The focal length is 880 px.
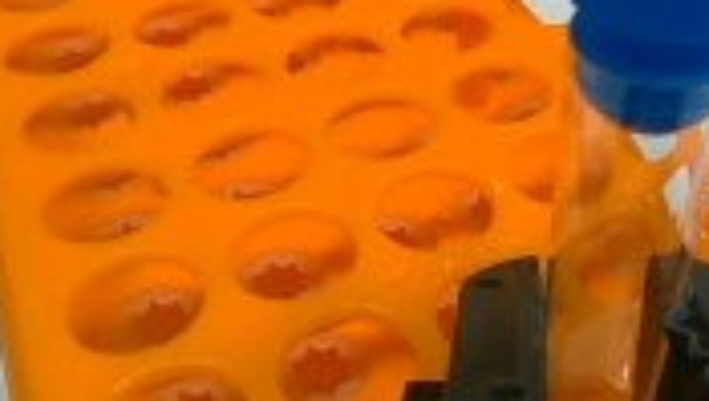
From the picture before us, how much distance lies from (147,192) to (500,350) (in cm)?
8.4

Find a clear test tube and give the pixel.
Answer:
(634,265)

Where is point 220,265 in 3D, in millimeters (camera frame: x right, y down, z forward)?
(-19, 10, 134)

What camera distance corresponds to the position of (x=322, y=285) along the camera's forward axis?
13.2cm

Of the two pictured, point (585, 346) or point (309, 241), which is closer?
point (585, 346)

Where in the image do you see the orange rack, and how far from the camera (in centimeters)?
[164, 228], 14.1 centimeters

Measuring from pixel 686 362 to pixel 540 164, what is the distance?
74mm

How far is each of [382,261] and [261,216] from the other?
2.1 cm

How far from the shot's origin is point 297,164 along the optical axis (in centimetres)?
15.2

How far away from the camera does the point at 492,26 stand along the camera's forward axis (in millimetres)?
175

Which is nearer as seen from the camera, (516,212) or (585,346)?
(585,346)

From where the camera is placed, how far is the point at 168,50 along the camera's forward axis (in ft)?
0.58

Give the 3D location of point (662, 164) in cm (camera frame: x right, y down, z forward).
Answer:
(2.2, -0.3, 6.0)

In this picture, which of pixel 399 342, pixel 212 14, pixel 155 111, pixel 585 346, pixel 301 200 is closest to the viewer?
pixel 585 346

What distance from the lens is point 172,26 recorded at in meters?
0.19

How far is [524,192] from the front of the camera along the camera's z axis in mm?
141

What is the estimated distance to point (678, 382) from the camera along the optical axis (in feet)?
0.26

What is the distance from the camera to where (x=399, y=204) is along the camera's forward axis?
14.4 cm
